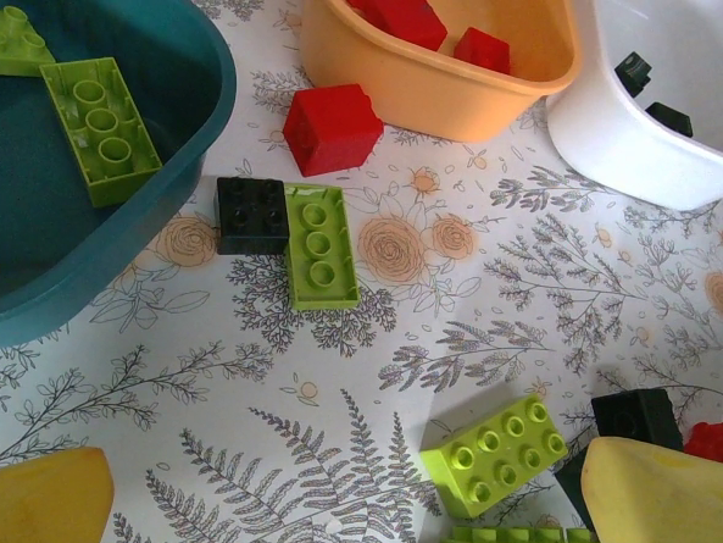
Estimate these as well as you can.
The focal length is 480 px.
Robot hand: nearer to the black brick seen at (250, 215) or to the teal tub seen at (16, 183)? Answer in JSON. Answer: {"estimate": "black brick"}
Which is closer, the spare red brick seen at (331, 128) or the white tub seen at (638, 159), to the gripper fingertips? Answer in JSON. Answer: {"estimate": "spare red brick"}
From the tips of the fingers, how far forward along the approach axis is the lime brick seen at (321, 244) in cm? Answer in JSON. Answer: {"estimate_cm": 15.5}
